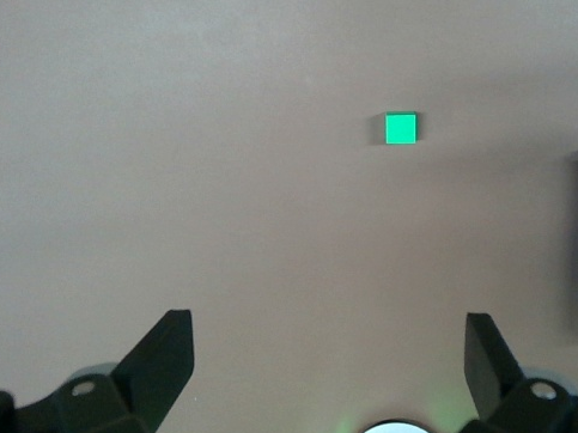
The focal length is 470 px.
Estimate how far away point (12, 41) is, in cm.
57.5
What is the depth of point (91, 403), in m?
0.10
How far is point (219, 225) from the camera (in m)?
0.62
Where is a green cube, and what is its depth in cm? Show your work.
Pixel: (399, 123)
Endpoints: (385, 128), (417, 128)
Span in pixels = 417 - 385 = 32 px
Real span ≈ 3.8 cm
Distance from the camera = focal length * real span / span in pixels = 470 * 3.8 / 32 = 55.8 cm
